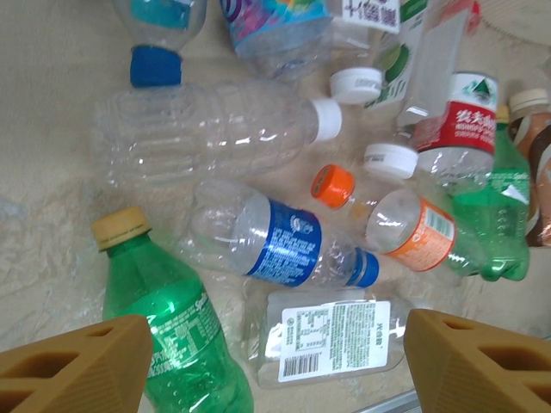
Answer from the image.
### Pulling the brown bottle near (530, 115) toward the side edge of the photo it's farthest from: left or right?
left

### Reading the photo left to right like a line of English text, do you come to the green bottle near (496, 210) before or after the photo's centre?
after

